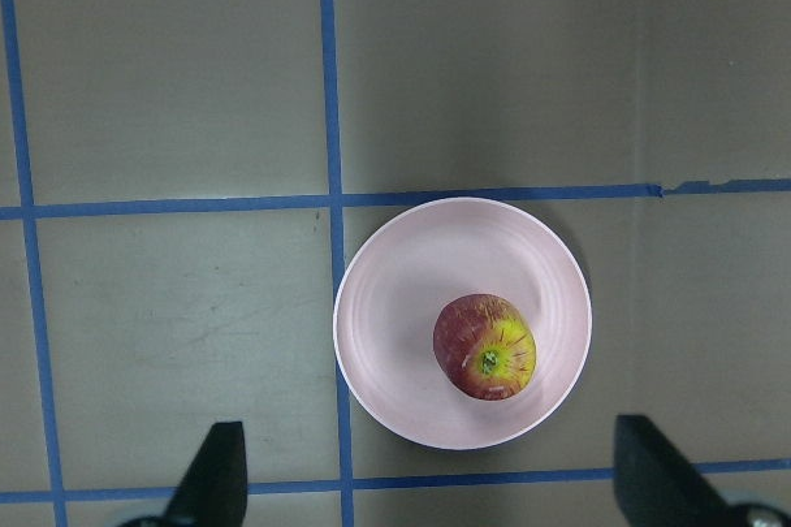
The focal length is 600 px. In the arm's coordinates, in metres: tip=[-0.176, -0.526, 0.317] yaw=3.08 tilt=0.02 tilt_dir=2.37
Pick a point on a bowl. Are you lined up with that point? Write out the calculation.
Bowl: at (445, 250)
Where the gripper would land: (388, 244)
Error right in the image ≈ 0.046 m
Error up in the image ≈ -0.007 m
Image right, in the arm's axes = (cos(yaw), sin(yaw)) = (cos(3.08), sin(3.08)) = (-0.998, 0.062)
Image up, in the arm's axes = (-sin(yaw), cos(yaw)) = (-0.062, -0.998)
Move = error right × image right + error up × image up = 0.046 × (-0.998, 0.062) + (-0.007) × (-0.062, -0.998) = (-0.045, 0.010) m
New position = tip + move = (-0.176, -0.526) + (-0.045, 0.010) = (-0.221, -0.516) m
Distance to move = √((-0.045)² + 0.010²) = 0.046 m
Lined up (within 0.02 m)? 0.046 ≥ 0.02, so no
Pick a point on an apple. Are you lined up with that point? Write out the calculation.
Apple: at (483, 338)
Where the gripper would land: (388, 244)
Error right in the image ≈ 0.063 m
Error up in the image ≈ -0.057 m
Image right, in the arm's axes = (cos(yaw), sin(yaw)) = (cos(3.08), sin(3.08)) = (-0.998, 0.062)
Image up, in the arm's axes = (-sin(yaw), cos(yaw)) = (-0.062, -0.998)
Move = error right × image right + error up × image up = 0.063 × (-0.998, 0.062) + (-0.057) × (-0.062, -0.998) = (-0.059, 0.061) m
New position = tip + move = (-0.176, -0.526) + (-0.059, 0.061) = (-0.235, -0.465) m
Distance to move = √((-0.059)² + 0.061²) = 0.085 m
Lined up (within 0.02 m)? 0.085 ≥ 0.02, so no
